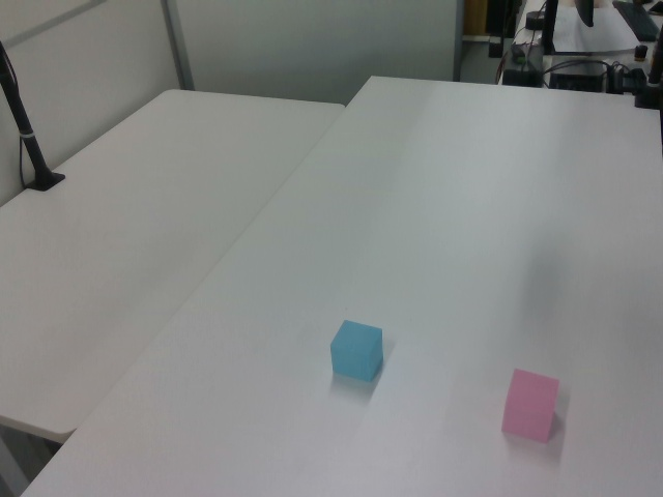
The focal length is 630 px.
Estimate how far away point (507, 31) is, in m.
1.066
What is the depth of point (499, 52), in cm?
99.8
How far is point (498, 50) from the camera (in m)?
0.990
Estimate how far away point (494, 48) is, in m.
0.990
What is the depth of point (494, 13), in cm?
94.5
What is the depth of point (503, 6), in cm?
93.5
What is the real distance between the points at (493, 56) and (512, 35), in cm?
9.3
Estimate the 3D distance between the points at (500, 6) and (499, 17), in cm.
1.5
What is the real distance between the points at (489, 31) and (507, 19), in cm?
3.7
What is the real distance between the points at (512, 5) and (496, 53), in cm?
7.2
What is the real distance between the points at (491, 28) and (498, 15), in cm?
2.3
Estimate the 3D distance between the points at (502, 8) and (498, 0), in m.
0.013
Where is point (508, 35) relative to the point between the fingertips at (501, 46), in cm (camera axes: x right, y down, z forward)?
1.8, -2.7, 2.9
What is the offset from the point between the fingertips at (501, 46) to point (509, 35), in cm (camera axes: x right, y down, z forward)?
2.0, -2.6, 2.8
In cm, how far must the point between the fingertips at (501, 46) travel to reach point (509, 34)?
4.3
